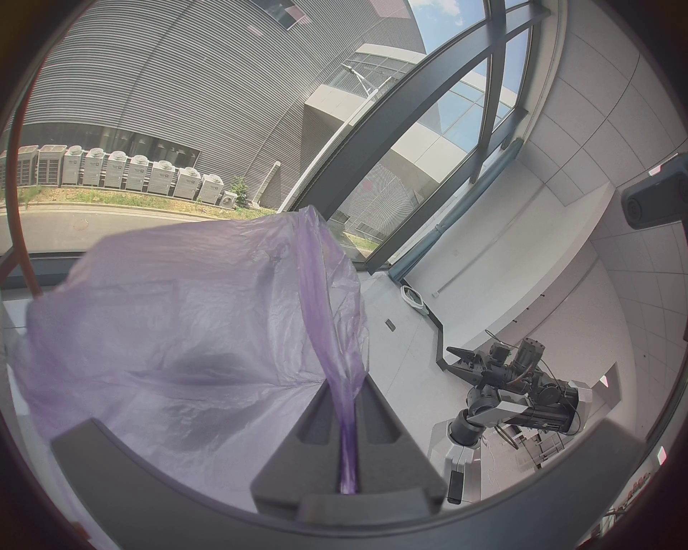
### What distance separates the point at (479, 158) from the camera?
roughly 1.68 m

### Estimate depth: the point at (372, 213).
roughly 1.44 m

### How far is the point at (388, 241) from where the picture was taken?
roughly 2.08 m

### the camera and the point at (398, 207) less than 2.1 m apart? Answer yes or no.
yes

